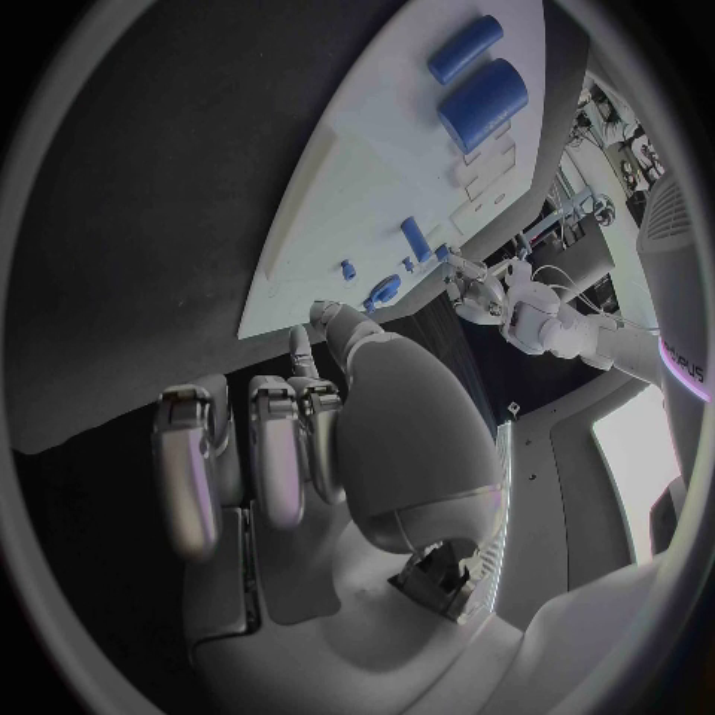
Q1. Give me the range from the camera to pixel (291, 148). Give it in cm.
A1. Estimated at 9.0 cm.

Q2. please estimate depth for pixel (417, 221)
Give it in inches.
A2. Approximately 7.5 in.

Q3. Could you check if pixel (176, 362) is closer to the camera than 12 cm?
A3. No

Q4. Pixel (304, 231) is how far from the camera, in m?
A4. Around 0.127 m.

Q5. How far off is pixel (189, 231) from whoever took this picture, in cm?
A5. 9.3 cm, roughly.

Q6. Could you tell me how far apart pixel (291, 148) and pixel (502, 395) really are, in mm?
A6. Around 3370 mm.

